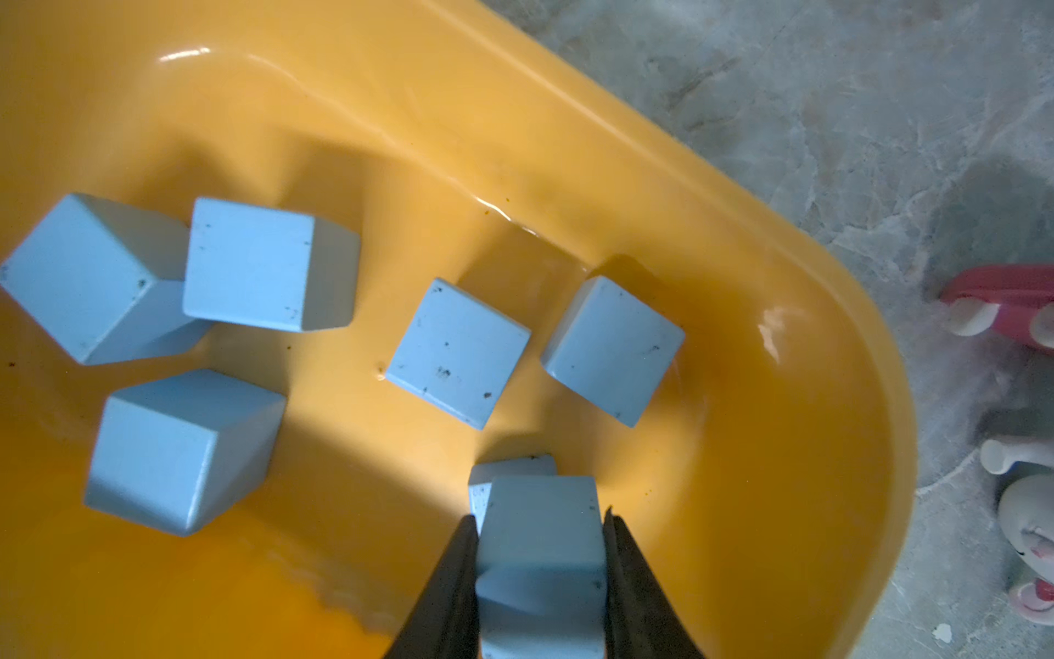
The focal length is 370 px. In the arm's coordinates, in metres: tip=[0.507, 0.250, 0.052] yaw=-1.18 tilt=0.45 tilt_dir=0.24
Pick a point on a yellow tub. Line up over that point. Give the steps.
Yellow tub: pixel (797, 256)
Where the gripper would land: (538, 536)
Offset right in the picture ≈ 0.048 m
Offset up in the picture ≈ 0.065 m
Picture right, in the arm's axes = (cos(yaw), sin(yaw)) = (cos(-1.18), sin(-1.18)) = (0.381, -0.925)
Picture up, in the arm's axes = (-sin(yaw), cos(yaw)) = (0.925, 0.381)
Move = offset right * picture right + offset up * picture up = 0.048 * (0.381, -0.925) + 0.065 * (0.925, 0.381) = (0.078, -0.020) m
New position = tip + move = (0.507, 0.250) + (0.078, -0.020) = (0.585, 0.230) m
Length of the move = sqrt(0.078^2 + (-0.020)^2) = 0.081 m
Lined up to begin with (within 0.02 m)? 0.081 >= 0.02, so no
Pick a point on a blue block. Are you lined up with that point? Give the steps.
Blue block: pixel (543, 547)
Where the gripper would land: (538, 536)
Offset right in the picture ≈ 0.000 m
Offset up in the picture ≈ 0.007 m, ignoring height (the point only appears below the landing spot because of the viewpoint)
Picture right, in the arm's axes = (cos(yaw), sin(yaw)) = (cos(-1.18), sin(-1.18)) = (0.381, -0.925)
Picture up, in the arm's axes = (-sin(yaw), cos(yaw)) = (0.925, 0.381)
Move = offset right * picture right + offset up * picture up = 0.000 * (0.381, -0.925) + 0.007 * (0.925, 0.381) = (0.006, 0.003) m
New position = tip + move = (0.507, 0.250) + (0.006, 0.003) = (0.513, 0.253) m
Length of the move = sqrt(0.006^2 + 0.003^2) = 0.007 m
Lined up (within 0.02 m)? 0.007 < 0.02, so yes
